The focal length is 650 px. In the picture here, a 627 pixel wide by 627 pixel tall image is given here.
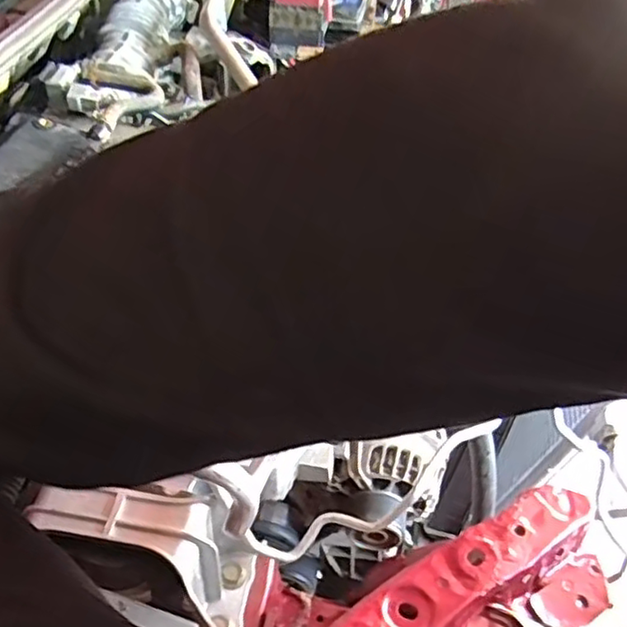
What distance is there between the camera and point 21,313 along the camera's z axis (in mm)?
198

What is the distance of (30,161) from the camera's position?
0.516 meters

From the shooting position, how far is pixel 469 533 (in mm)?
432

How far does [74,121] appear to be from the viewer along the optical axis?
627mm

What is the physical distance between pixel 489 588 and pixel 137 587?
0.243 metres

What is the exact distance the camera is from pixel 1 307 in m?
0.197

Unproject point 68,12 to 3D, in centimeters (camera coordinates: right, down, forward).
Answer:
(-20.6, -25.0, 57.5)

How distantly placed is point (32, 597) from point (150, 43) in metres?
0.740

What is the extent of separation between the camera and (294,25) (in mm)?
880

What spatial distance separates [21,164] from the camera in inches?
20.10

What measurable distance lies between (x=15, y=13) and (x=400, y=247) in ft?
1.765

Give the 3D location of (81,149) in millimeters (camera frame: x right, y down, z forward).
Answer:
(-187, -128, 538)

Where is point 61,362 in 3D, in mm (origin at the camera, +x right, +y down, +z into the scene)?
(-78, 17, 201)

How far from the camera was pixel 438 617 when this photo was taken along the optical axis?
38.7 cm

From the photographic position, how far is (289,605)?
1.890 ft
